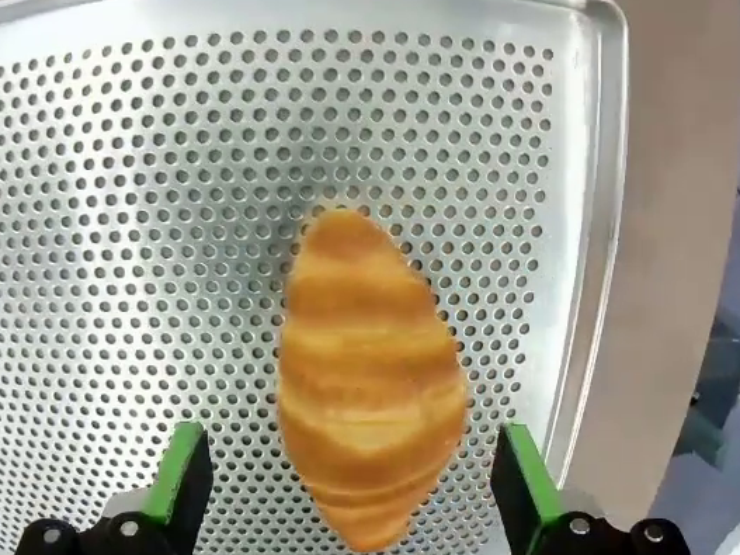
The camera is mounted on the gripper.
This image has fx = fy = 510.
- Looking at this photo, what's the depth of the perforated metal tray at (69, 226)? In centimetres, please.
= 17.4
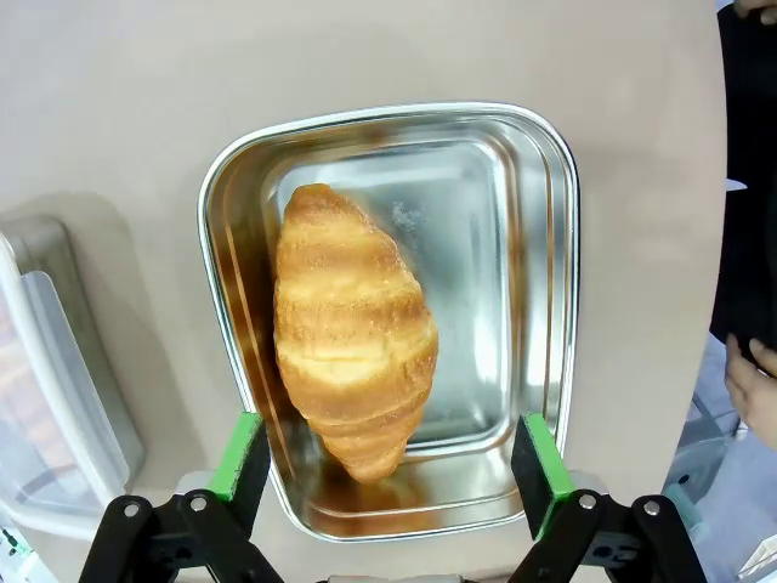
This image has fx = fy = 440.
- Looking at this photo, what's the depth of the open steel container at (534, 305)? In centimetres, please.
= 18.1
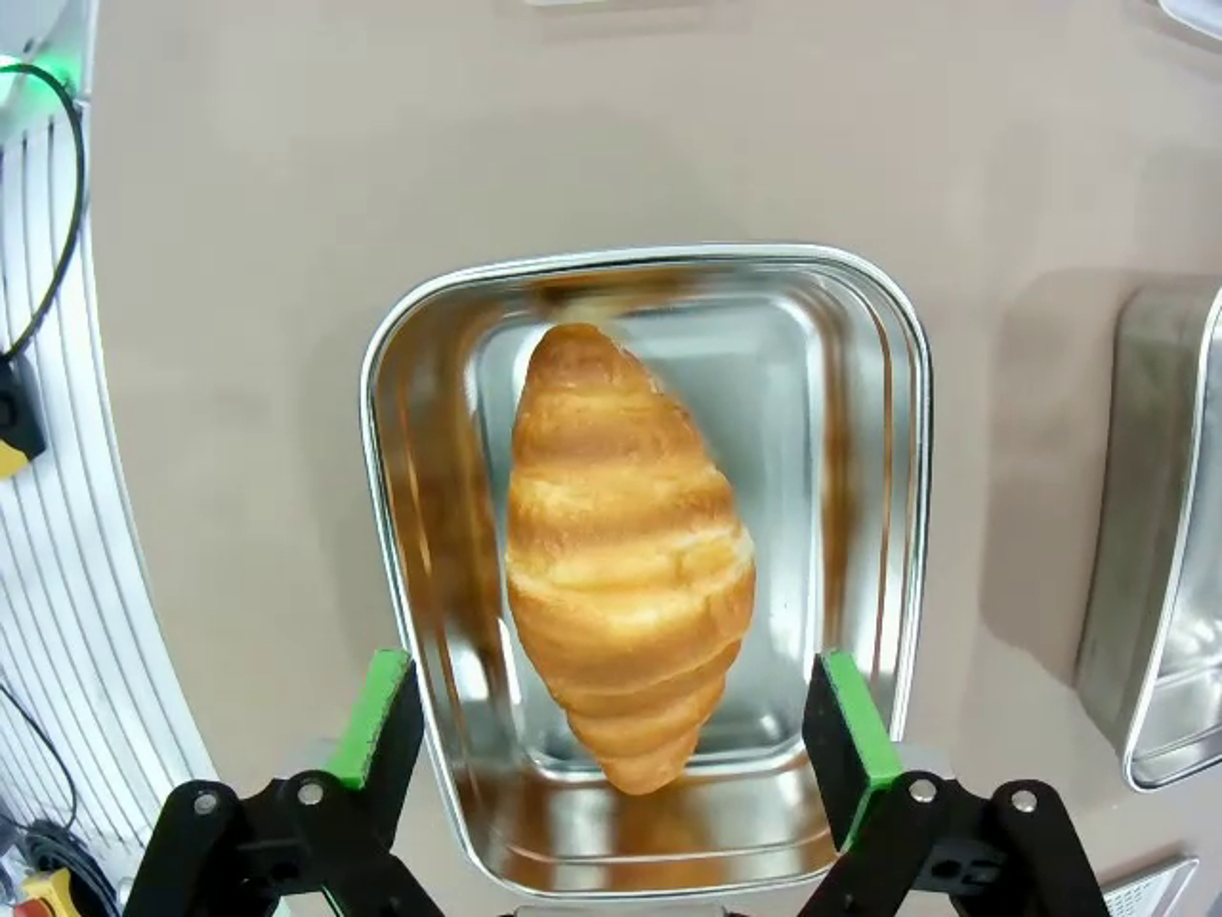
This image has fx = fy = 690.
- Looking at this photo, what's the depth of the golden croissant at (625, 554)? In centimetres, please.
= 16.7
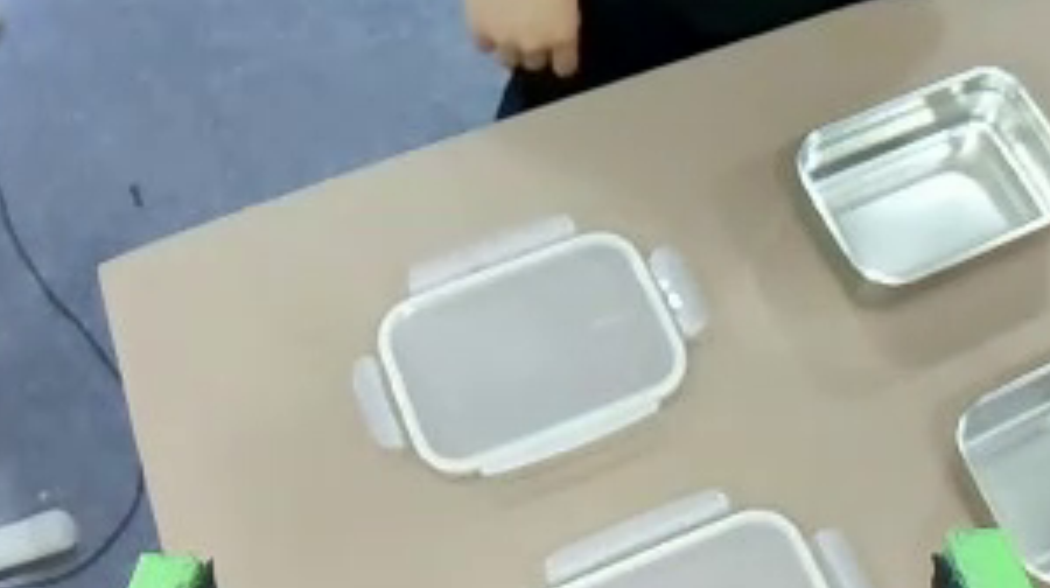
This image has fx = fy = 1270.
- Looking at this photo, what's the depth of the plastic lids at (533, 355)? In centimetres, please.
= 83.1
